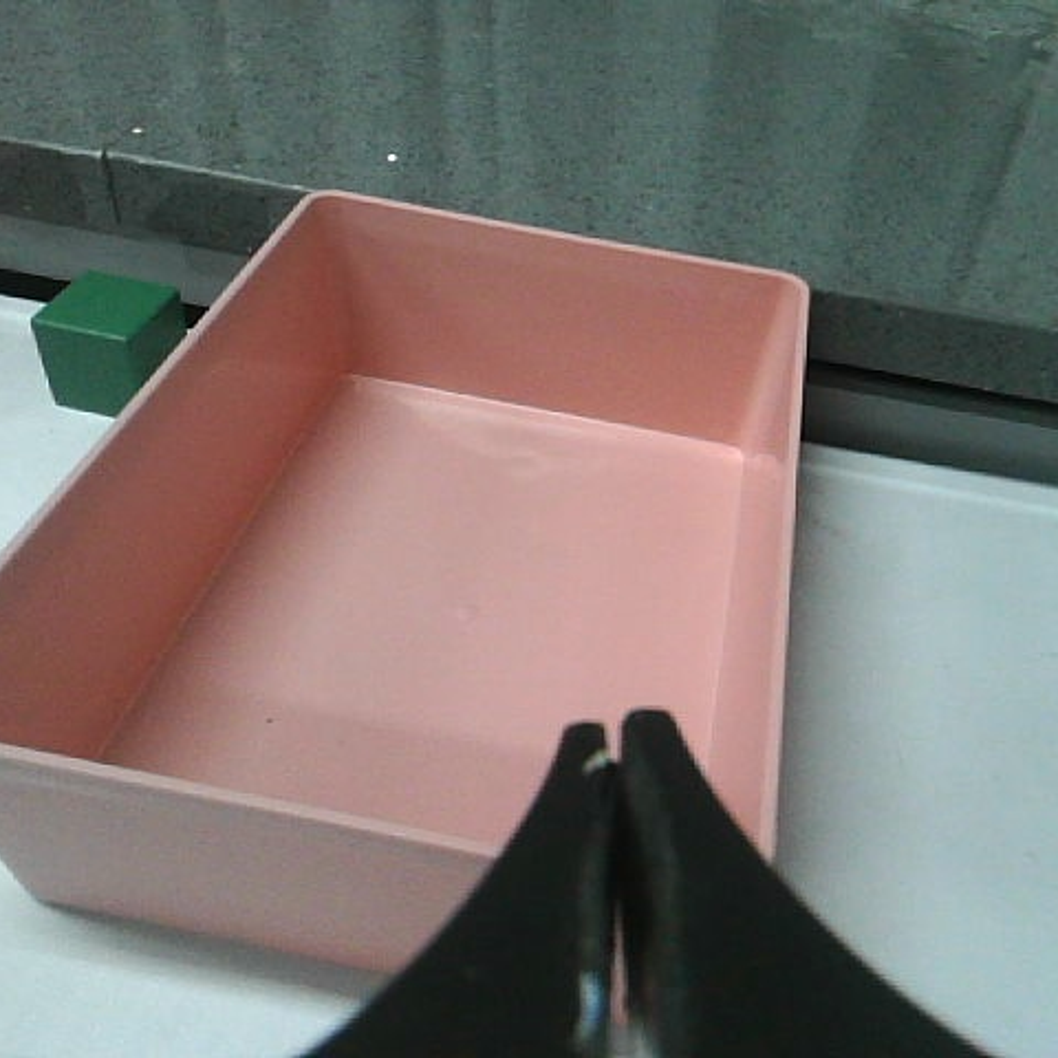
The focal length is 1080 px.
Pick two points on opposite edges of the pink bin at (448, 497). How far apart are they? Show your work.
True size: about 24.0 cm
Opposite edges: (33, 522), (784, 658)
Size in the image = sqrt((784 - 33)^2 + (658 - 522)^2) = 763 px
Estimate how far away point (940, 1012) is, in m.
0.365
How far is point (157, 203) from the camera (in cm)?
54.4
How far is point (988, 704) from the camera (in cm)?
46.6
